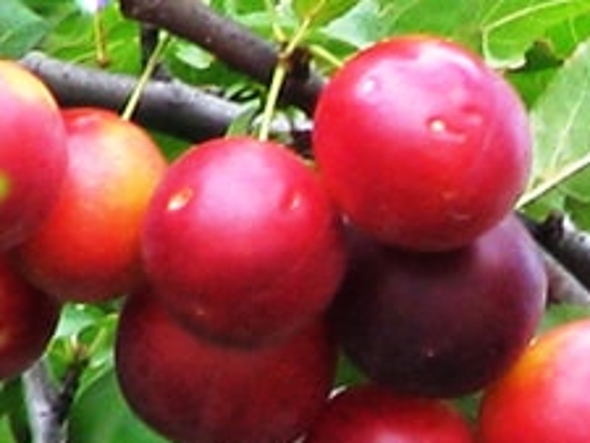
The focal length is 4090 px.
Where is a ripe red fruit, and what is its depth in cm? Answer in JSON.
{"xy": [420, 142], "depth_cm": 53.2}
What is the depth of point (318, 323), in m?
0.550
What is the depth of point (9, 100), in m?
0.531
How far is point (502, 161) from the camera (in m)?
0.535
